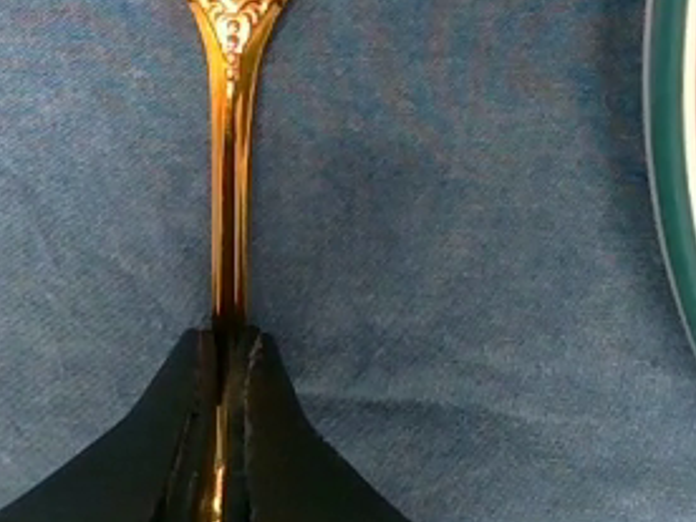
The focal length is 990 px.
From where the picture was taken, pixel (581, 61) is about 12.6cm away.
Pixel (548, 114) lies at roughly 13.0cm from the camera.
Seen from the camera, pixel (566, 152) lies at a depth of 13.1cm.
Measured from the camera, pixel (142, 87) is 13.3cm away.
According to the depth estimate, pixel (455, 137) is 13.2cm from the camera.
